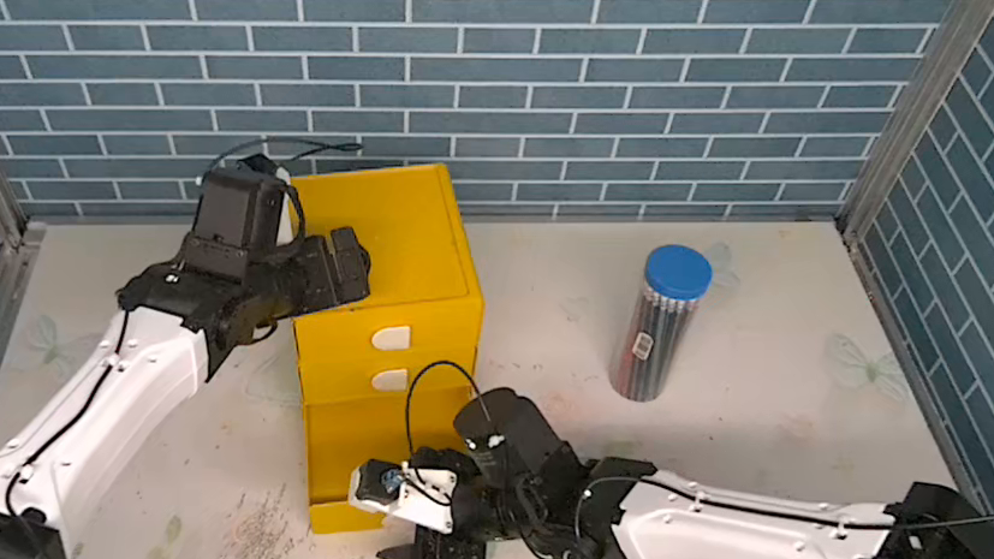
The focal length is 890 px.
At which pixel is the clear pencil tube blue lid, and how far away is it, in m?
(677, 275), 0.919 m
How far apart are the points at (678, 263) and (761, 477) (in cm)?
27.1
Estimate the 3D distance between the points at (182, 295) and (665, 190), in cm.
82.8
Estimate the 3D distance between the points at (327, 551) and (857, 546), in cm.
55.9
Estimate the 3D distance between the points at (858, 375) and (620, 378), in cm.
29.9
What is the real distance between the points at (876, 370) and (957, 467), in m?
0.141
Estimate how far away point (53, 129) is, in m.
1.146
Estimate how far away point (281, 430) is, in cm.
102.6
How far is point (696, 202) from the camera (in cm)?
125.7
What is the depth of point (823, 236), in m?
1.256
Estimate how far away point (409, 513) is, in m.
0.745
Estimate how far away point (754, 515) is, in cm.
56.0
